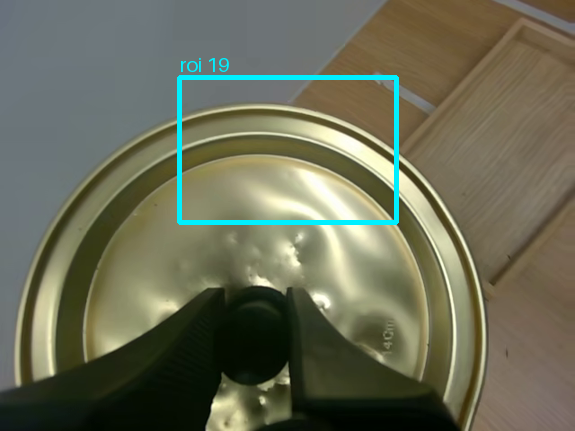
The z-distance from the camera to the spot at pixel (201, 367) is 0.101 m.
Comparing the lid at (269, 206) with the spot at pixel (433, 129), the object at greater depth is the spot at pixel (433, 129).
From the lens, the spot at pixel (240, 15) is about 0.293 m away.
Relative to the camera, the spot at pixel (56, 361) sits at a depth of 0.128 m.
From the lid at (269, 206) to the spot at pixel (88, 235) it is 0.071 m.
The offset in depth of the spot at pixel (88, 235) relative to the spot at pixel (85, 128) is -0.119 m.
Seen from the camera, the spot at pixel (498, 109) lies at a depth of 0.368 m.
